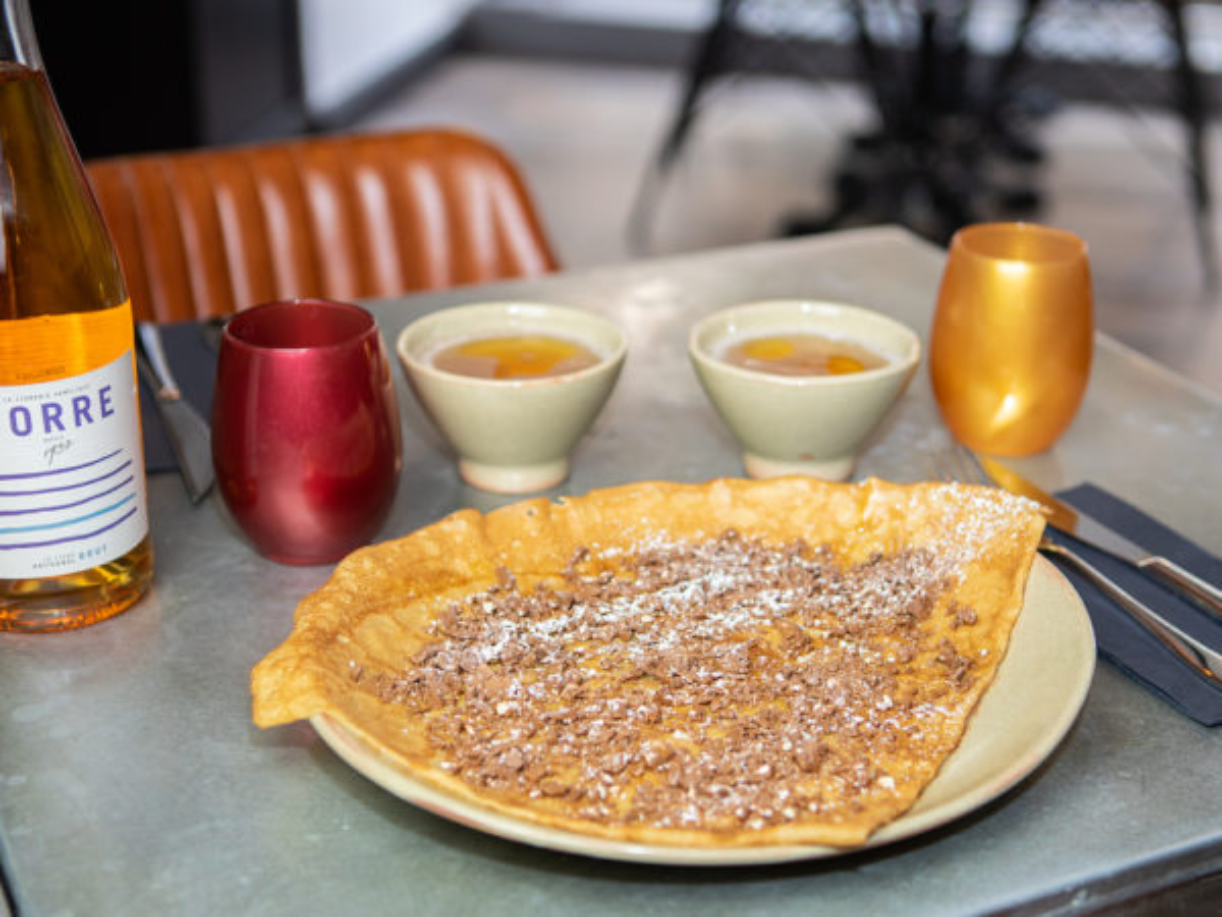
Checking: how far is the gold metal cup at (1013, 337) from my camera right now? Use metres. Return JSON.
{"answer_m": 0.955}
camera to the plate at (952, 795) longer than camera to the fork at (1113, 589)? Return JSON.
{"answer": false}
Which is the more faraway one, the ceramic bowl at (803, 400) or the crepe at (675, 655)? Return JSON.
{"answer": "ceramic bowl"}
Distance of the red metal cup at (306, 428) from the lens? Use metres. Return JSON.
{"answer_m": 0.834}
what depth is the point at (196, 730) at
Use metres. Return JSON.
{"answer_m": 0.765}
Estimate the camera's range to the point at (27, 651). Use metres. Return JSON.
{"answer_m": 0.804}
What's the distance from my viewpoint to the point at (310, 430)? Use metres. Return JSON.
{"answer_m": 0.834}
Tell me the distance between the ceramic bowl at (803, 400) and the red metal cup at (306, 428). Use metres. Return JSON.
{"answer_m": 0.207}
